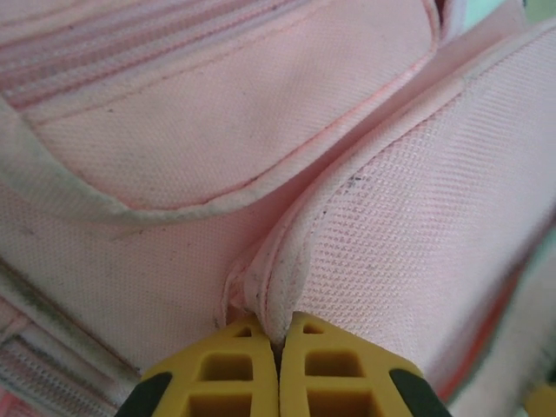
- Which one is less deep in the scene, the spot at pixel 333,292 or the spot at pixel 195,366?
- The spot at pixel 195,366.
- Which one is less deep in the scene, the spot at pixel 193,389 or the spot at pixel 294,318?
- The spot at pixel 193,389.
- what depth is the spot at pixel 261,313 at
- 7.9 cm.
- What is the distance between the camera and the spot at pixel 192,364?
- 6.7 cm.
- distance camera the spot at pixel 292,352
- 7.0 cm.
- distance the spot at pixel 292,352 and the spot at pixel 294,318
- 1.7 cm.
